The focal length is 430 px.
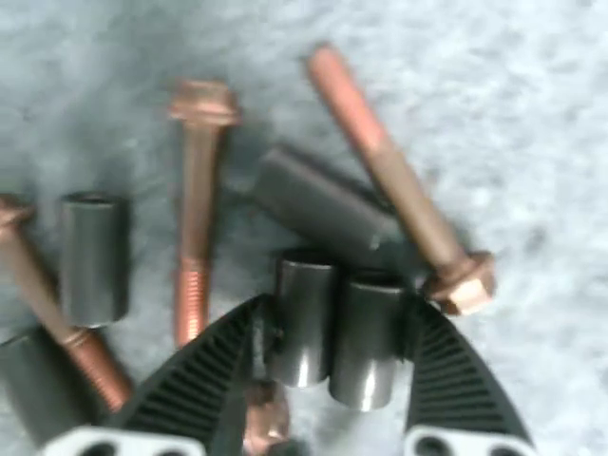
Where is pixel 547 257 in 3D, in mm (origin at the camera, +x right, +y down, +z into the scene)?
(62, 8, 116)

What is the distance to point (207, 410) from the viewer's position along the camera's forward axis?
8.5 cm

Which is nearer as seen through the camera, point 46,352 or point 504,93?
point 504,93

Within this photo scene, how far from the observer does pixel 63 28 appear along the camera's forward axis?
0.11 meters

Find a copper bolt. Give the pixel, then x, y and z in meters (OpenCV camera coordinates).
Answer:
(399, 190), at (0.022, -0.010, 0.110)

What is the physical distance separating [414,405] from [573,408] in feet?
0.22

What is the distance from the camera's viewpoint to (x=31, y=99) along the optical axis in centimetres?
11.8

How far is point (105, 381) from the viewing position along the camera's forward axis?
12.9 cm

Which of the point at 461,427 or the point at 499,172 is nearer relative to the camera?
the point at 461,427

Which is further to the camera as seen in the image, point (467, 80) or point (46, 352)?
point (46, 352)

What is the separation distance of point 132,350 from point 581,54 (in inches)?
5.84

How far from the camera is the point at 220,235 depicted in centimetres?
12.3

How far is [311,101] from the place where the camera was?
0.371ft

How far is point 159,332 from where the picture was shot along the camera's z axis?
0.13 m

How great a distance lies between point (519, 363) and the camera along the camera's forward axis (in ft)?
0.40

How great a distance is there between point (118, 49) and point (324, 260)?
0.256 feet

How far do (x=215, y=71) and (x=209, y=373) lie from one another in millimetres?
76

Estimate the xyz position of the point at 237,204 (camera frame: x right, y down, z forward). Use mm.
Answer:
(-22, -7, 121)
